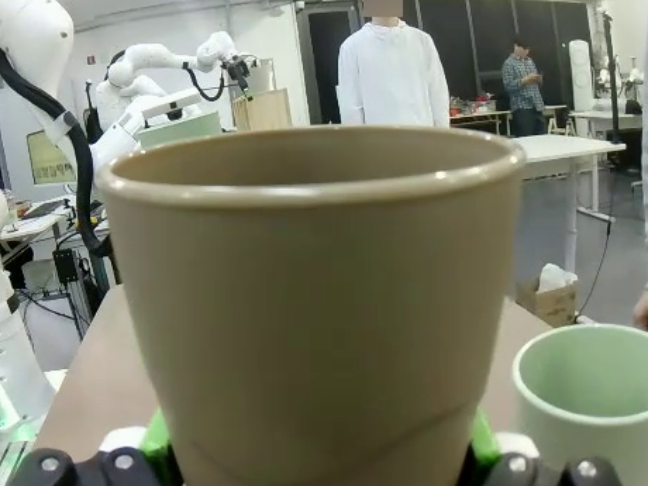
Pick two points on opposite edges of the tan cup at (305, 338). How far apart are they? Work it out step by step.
Physical size: about 5.8 cm
Opposite edges: (138, 338), (495, 338)
Size in the image = 495 - 138 = 357 px
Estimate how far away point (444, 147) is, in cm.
10.1
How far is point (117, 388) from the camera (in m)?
0.58
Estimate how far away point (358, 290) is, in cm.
6.2
